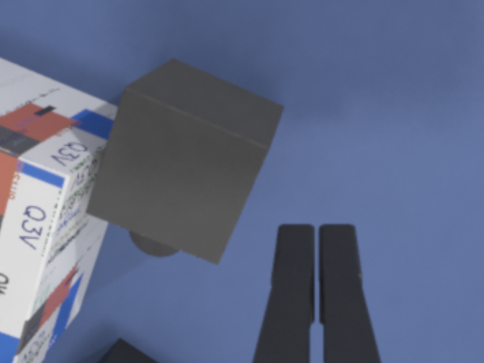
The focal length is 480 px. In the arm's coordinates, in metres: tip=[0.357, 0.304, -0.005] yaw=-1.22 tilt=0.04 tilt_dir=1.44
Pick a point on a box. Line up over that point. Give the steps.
Box: at (26, 216)
Spot straight below the gripper: (323, 147)
Offset right in the picture ≈ -0.089 m
Offset up in the picture ≈ -0.001 m
Picture right, in the arm's axes = (cos(yaw), sin(yaw)) = (cos(-1.22), sin(-1.22)) = (0.344, -0.939)
Picture up, in the arm's axes = (-sin(yaw), cos(yaw)) = (0.939, 0.344)
Move = offset right × picture right + offset up × picture up = -0.089 × (0.344, -0.939) + (-0.001) × (0.939, 0.344) = (-0.032, 0.083) m
Target = tip + move = (0.357, 0.304) + (-0.032, 0.083) = (0.325, 0.387) m
Length of the move = √((-0.032)² + 0.083²) = 0.089 m
Lined up already (within 0.02 m)? 0.089 ≥ 0.02, so no
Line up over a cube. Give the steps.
Cube: at (183, 158)
Spot straight below the gripper: (323, 147)
Offset right in the picture ≈ -0.042 m
Offset up in the picture ≈ 0.013 m (measured in the arm's xy plane; from this camera angle, the point appears below the landing spot)
Picture right, in the arm's axes = (cos(yaw), sin(yaw)) = (cos(-1.22), sin(-1.22)) = (0.344, -0.939)
Picture up, in the arm's axes = (-sin(yaw), cos(yaw)) = (0.939, 0.344)
Move = offset right × picture right + offset up × picture up = -0.042 × (0.344, -0.939) + 0.013 × (0.939, 0.344) = (-0.002, 0.044) m
Target = tip + move = (0.357, 0.304) + (-0.002, 0.044) = (0.355, 0.348) m
Length of the move = √((-0.002)² + 0.044²) = 0.044 m
Lined up already (within 0.02 m)? 0.044 ≥ 0.02, so no
